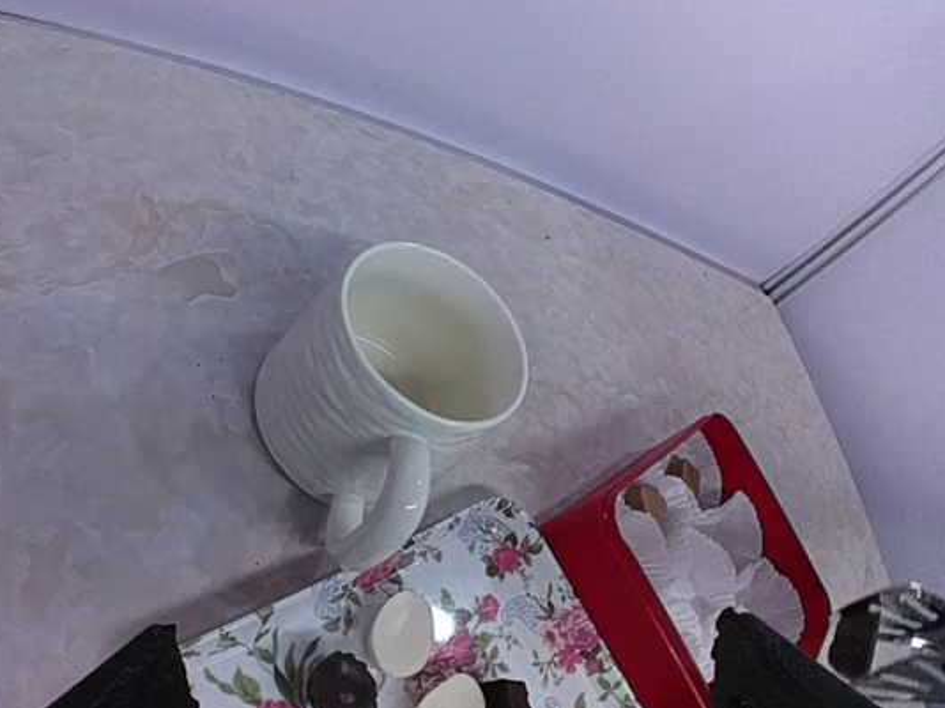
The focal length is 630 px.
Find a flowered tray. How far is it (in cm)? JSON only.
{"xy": [508, 618], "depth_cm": 28.9}
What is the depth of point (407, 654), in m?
0.235
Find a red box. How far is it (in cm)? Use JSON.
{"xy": [620, 599], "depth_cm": 28.6}
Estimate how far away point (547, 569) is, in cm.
30.9
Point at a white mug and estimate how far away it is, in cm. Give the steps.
Position in the image: (402, 361)
Opposite edges: (303, 488), (479, 277)
Apparent span = sqrt((479 - 303)^2 + (488 - 277)^2) = 275 px
Actual span ≈ 12.1 cm
Distance from the camera = focal length * actual span / apparent span = 630 * 12.1 / 275 = 27.7 cm
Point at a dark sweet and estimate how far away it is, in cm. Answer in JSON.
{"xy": [340, 684], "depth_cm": 20.9}
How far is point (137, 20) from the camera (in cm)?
37.2
